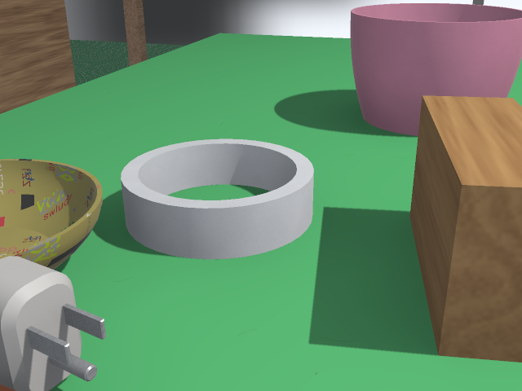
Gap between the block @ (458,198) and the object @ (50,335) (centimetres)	10.3 centimetres
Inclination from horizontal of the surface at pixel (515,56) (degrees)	83 deg
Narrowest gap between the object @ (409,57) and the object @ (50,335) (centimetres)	27.6 centimetres
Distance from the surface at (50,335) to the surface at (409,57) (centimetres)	29.4 centimetres
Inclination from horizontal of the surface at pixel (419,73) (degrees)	82 deg
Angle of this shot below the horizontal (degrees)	24 deg
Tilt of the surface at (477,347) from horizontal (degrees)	90 deg
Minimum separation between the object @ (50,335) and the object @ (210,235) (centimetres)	7.0 centimetres
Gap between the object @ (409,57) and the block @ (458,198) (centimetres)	11.8 centimetres
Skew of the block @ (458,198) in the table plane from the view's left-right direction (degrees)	82 deg
